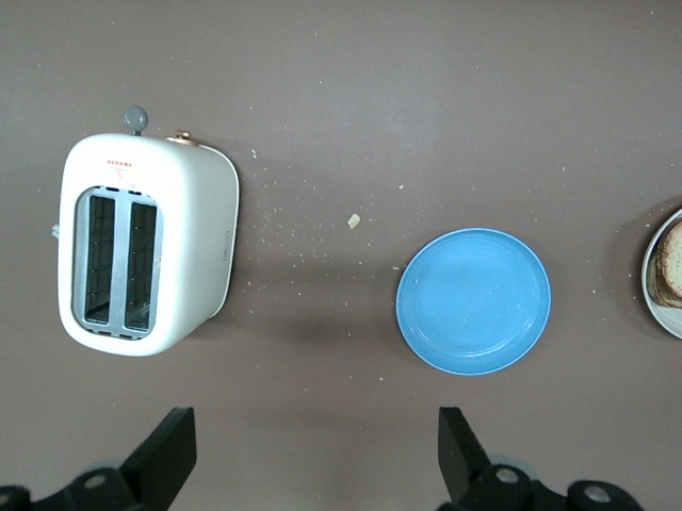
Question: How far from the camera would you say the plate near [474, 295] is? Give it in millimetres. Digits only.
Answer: 551

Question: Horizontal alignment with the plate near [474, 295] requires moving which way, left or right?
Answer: right

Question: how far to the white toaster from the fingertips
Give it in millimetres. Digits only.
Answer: 344

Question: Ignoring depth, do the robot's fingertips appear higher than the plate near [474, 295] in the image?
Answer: no

